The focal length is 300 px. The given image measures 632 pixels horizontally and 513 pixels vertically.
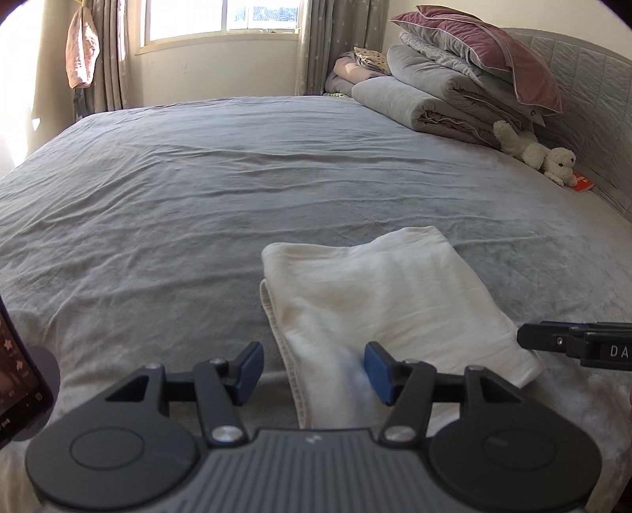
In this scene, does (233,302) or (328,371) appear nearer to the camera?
(328,371)

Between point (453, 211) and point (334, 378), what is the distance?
328 mm

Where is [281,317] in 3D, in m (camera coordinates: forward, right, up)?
(0.174, -0.020, -0.024)

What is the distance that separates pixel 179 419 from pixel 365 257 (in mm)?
179

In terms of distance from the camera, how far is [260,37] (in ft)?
5.849

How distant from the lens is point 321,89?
6.882 ft

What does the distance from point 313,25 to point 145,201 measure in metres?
2.329

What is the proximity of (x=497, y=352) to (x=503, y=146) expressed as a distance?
0.945m

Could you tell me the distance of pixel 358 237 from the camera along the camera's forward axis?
0.296 m

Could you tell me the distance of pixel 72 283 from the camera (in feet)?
0.682

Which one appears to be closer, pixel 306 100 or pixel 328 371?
pixel 328 371

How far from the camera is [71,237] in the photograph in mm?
263

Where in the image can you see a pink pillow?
[464,41]

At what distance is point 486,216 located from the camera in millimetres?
377

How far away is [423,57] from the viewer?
2.875 ft

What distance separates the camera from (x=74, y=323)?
17.5 centimetres

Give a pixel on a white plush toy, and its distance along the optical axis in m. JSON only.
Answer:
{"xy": [541, 158], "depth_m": 0.666}

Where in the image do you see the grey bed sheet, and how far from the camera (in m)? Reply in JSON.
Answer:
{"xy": [198, 205], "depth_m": 0.327}

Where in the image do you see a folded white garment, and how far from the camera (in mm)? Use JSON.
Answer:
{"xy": [387, 300], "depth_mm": 194}

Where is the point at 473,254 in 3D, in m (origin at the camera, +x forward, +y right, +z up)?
(0.291, 0.175, 0.026)

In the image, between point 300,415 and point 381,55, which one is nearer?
point 300,415
